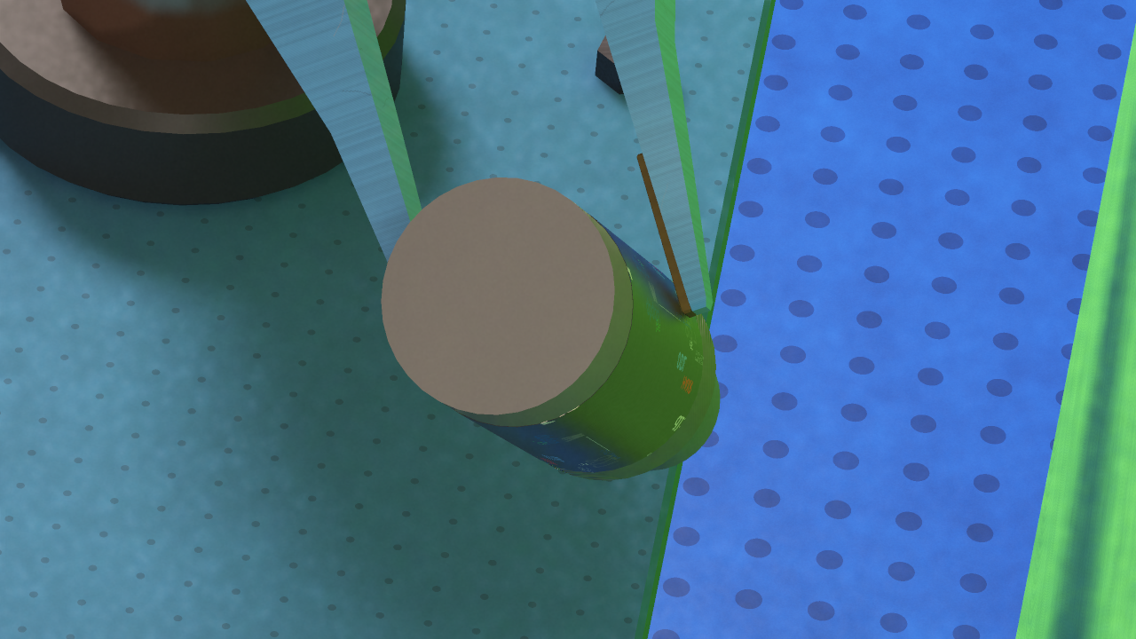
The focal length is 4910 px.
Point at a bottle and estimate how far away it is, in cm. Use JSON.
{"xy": [549, 331], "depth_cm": 91.5}
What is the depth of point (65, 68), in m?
1.43
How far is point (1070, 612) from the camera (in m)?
1.72
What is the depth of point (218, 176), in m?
1.43
